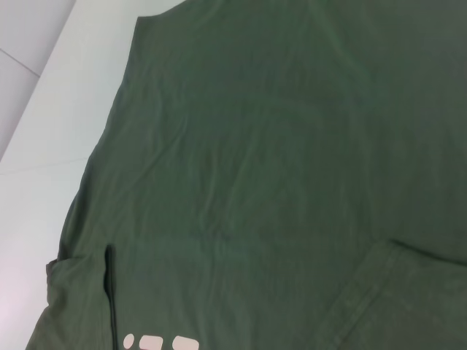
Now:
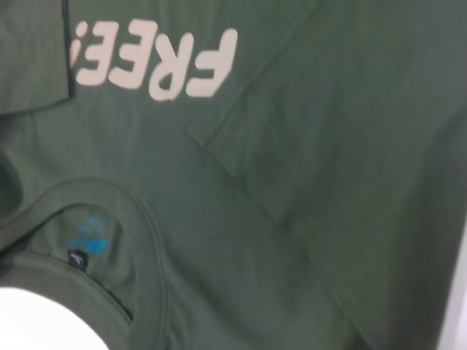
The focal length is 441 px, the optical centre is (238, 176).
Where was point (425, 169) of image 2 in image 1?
out of view
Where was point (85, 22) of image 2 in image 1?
[132, 335]
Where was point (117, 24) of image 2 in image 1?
[162, 339]
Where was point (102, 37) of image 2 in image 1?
out of view
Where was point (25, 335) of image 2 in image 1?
out of view
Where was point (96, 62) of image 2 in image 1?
out of view
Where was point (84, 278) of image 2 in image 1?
out of view
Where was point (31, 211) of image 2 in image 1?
out of view
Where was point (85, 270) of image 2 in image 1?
out of view
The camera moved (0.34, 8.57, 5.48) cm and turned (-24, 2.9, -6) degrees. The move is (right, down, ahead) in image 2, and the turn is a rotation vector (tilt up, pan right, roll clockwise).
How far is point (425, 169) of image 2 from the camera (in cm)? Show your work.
Same point in image 1: out of view, so can't triangulate
Depth ≈ 21.8 cm
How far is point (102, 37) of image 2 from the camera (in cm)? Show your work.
Same point in image 1: out of view, so can't triangulate
Depth ≈ 36.2 cm
